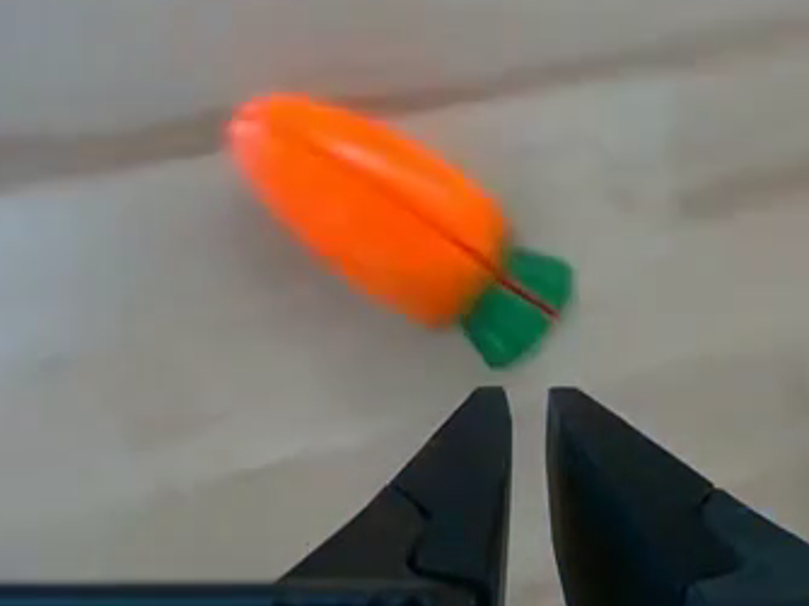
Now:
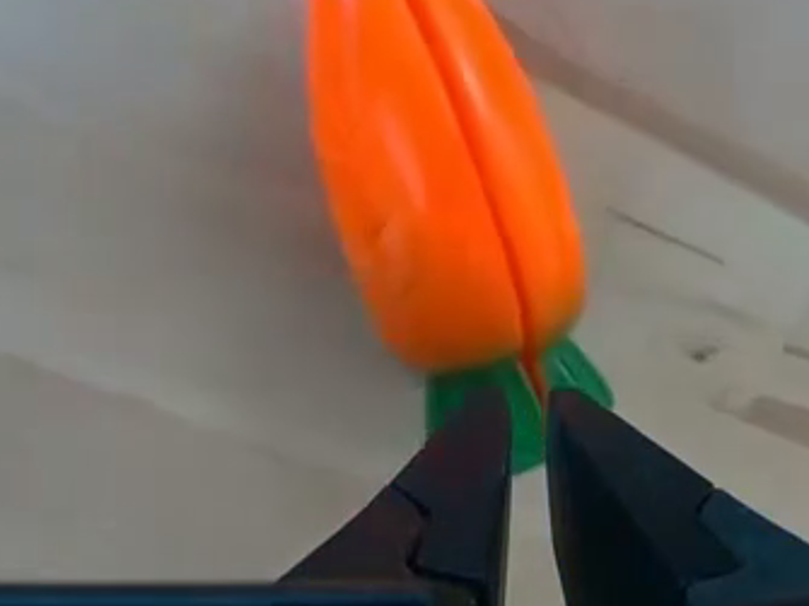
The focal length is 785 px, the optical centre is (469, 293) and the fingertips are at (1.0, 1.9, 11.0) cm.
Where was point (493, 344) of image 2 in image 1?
[475, 287]
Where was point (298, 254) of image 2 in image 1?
[342, 307]
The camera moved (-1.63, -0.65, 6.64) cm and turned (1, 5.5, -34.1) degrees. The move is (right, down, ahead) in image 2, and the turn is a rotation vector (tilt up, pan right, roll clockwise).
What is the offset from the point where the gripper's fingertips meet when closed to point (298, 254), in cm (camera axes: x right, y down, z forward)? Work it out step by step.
In image 1: (342, 307)
Lens distortion: too large to triangulate
Depth by eye ≈ 14.2 cm
Right of the camera = (x - centre x) · depth / focal length = (298 - 469) · 14.2 / 785 = -3.1 cm
Down from the camera = (y - centre y) · depth / focal length = (254 - 293) · 14.2 / 785 = -0.7 cm
Offset = (right, down, depth) - fingertips = (-3.1, -0.7, 14.2) - (1.0, 1.9, 11.0) = (-4.1, -2.6, 3.2) cm
Between the fingers? no
